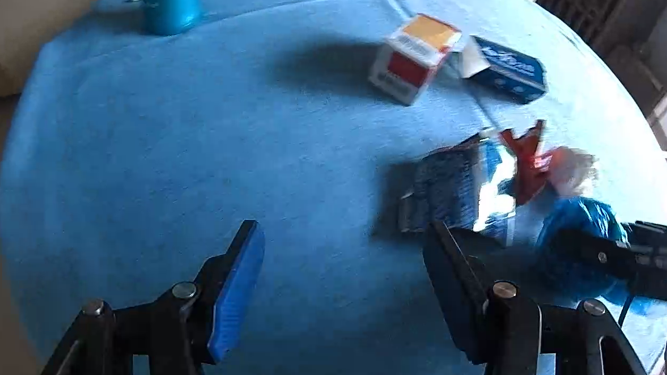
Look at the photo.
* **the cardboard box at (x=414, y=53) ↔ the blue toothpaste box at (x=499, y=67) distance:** 4 in.
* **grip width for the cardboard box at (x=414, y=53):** 2 in.
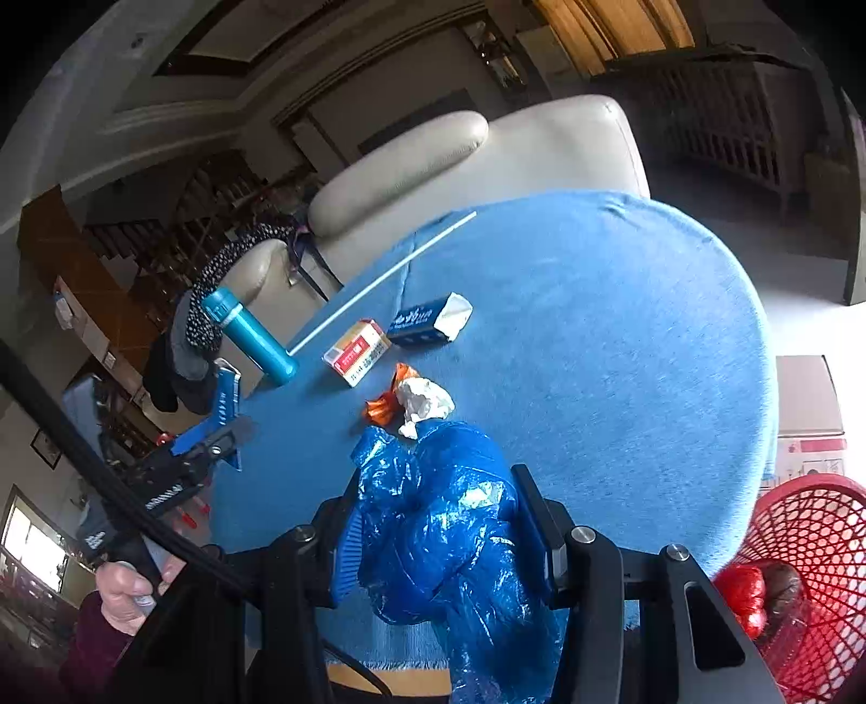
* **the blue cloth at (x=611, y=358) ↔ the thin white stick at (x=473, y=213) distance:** 23 in.
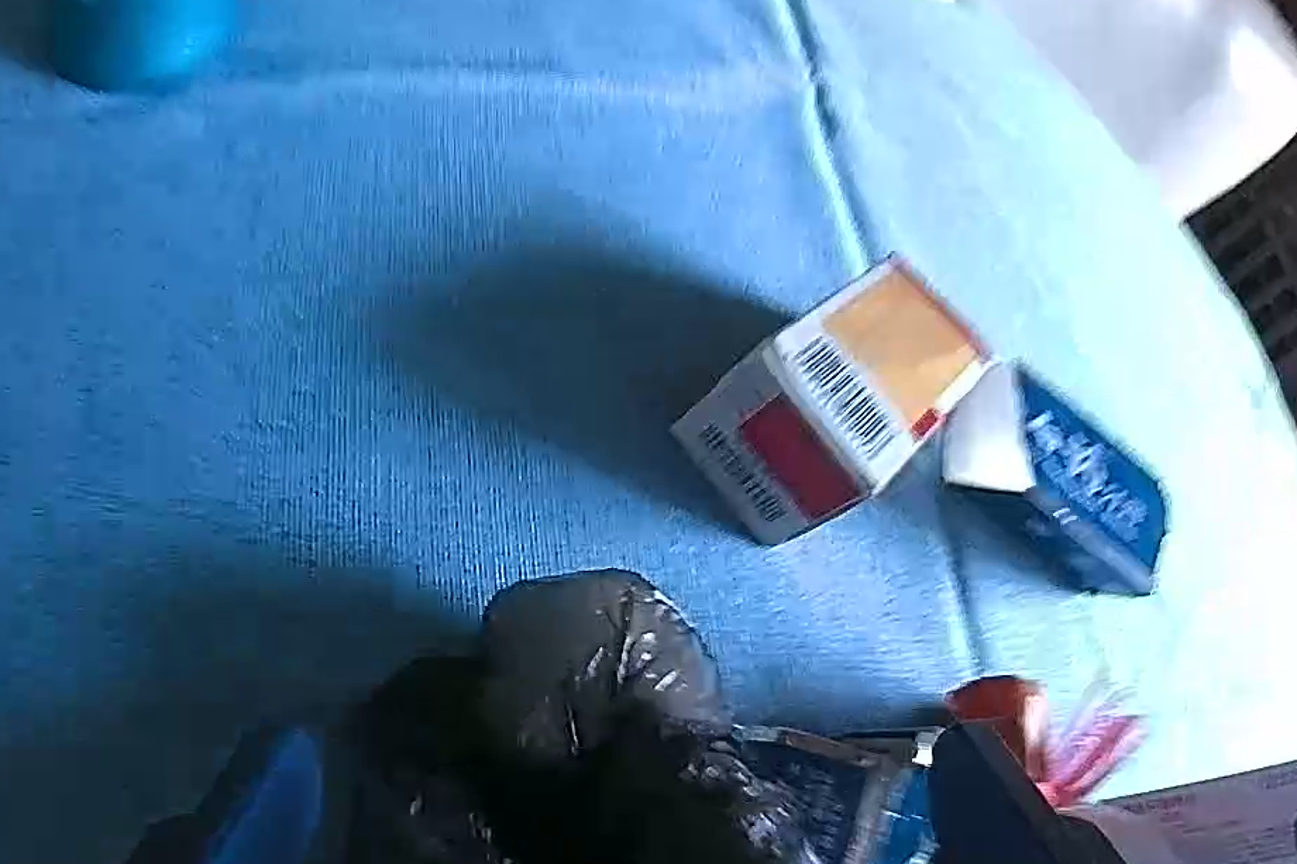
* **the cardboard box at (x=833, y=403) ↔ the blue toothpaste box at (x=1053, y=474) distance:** 4 in.
